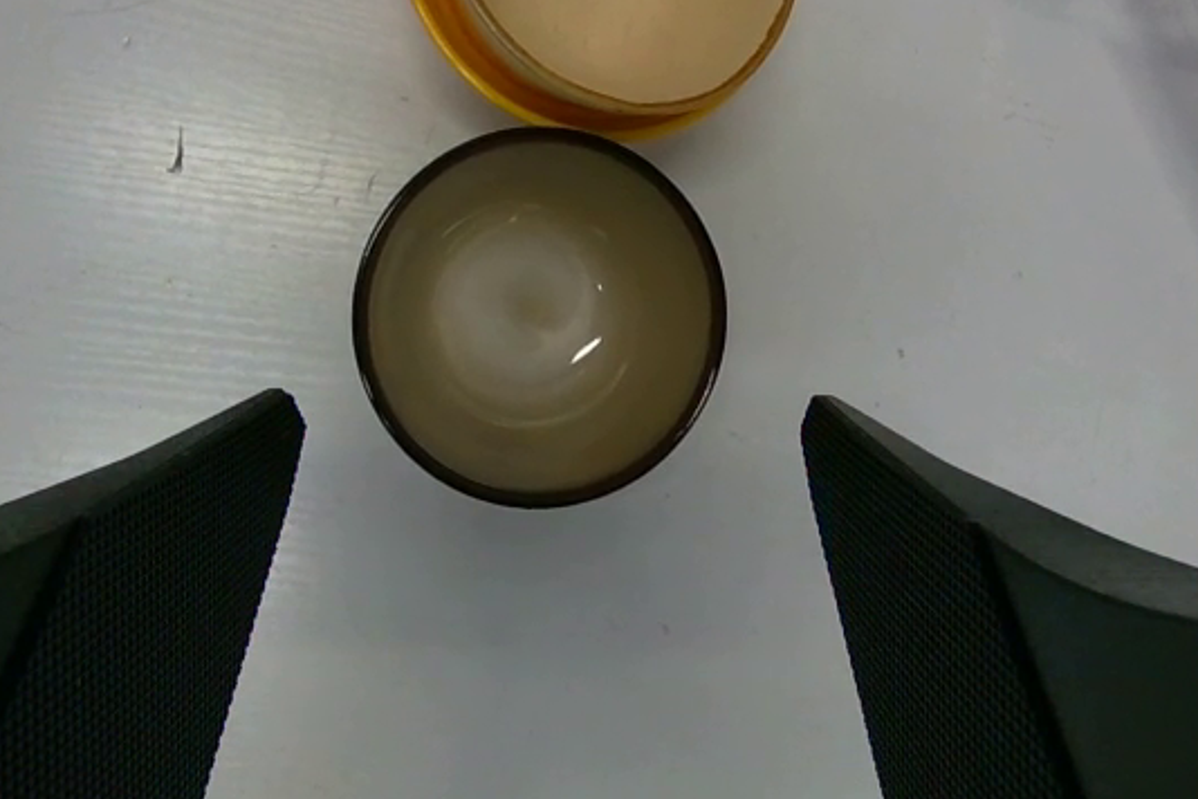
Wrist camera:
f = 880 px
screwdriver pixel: Not visible
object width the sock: Sock not visible
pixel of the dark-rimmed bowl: x=541, y=317
